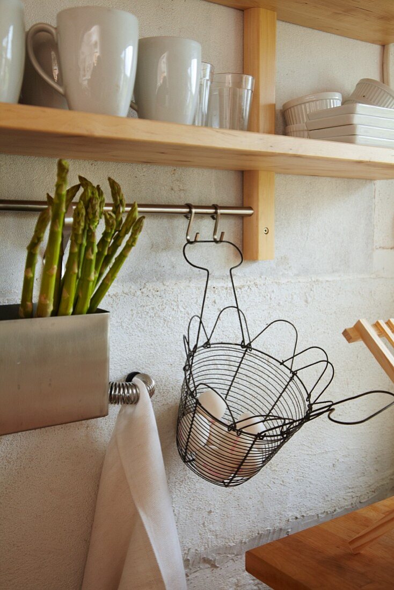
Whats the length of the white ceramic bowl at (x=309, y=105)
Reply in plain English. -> close to 8 centimetres
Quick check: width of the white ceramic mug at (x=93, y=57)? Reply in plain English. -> That'd be about 10 centimetres.
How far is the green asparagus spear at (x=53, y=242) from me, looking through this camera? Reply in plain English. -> About 88 centimetres from the camera.
